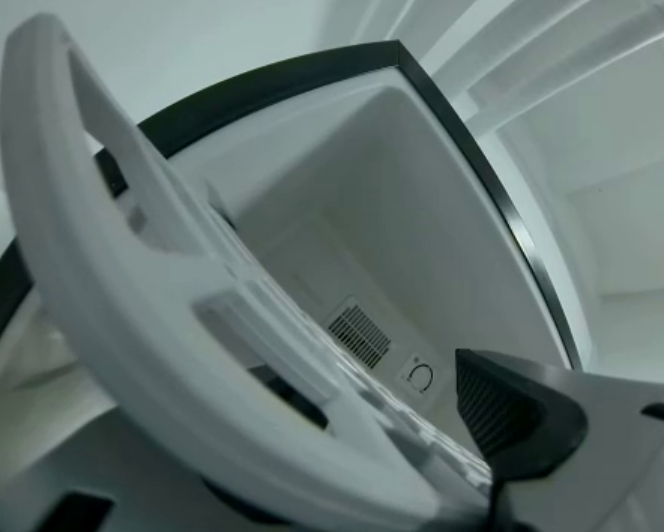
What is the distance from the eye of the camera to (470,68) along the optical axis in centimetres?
51.7

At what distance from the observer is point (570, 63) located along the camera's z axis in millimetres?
253

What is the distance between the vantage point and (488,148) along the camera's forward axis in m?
0.759

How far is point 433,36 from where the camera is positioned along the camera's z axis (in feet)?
1.768

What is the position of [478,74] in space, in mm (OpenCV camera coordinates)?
(484, -679, 515)

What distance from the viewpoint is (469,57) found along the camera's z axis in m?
0.492

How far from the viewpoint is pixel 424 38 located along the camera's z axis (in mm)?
567

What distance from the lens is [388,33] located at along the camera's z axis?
1.927 ft

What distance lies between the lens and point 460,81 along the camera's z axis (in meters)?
0.587

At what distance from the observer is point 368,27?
0.517 meters
